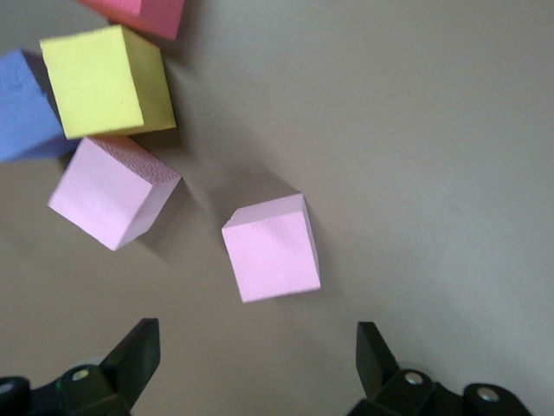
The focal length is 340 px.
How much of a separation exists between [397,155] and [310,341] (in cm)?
19.1

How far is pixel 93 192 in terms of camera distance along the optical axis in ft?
0.799

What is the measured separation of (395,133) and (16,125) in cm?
28.5

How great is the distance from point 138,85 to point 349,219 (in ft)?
0.638

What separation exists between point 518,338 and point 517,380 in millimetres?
44

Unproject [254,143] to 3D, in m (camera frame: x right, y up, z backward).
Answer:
(-0.022, 0.058, -0.285)

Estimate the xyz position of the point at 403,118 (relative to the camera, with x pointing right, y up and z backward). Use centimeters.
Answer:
(10.0, 7.5, -27.0)

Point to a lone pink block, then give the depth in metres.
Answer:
[271, 249], 0.236 metres

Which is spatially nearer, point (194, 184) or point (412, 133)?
point (412, 133)

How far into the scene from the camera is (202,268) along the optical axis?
316 millimetres

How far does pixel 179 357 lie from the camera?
341 millimetres

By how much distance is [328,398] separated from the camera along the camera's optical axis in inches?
13.27

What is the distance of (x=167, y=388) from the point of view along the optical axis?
35.1 cm

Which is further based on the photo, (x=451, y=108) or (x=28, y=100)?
(x=451, y=108)

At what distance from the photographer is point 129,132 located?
263mm

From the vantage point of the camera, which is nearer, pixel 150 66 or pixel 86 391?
pixel 86 391

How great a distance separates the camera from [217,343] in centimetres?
33.3

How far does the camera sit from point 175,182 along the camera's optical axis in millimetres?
291
